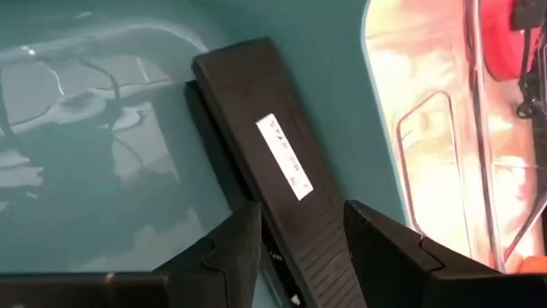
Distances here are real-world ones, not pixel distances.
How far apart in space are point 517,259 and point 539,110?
23.7cm

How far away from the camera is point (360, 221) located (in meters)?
0.09

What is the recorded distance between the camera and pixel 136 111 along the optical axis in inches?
5.05

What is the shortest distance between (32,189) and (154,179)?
1.74 inches

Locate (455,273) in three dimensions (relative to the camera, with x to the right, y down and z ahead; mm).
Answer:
(36, 23, 56)

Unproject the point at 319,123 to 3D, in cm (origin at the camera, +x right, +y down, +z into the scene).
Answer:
(2.2, -1.4, 13.5)

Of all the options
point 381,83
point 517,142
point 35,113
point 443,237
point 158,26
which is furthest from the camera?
point 517,142

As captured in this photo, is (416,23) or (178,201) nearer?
(178,201)

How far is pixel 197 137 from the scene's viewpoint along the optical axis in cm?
14.5

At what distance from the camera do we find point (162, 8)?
133mm

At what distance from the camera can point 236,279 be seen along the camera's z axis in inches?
2.62

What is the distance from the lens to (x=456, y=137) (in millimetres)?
315

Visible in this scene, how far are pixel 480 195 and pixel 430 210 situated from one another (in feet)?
0.40

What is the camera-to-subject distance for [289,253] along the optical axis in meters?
0.12

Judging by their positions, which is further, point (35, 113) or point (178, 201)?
point (178, 201)

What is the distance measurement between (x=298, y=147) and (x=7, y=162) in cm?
11.0

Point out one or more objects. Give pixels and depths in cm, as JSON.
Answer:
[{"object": "black stapler", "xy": [281, 156], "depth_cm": 12.2}]

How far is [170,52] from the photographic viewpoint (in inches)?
5.39
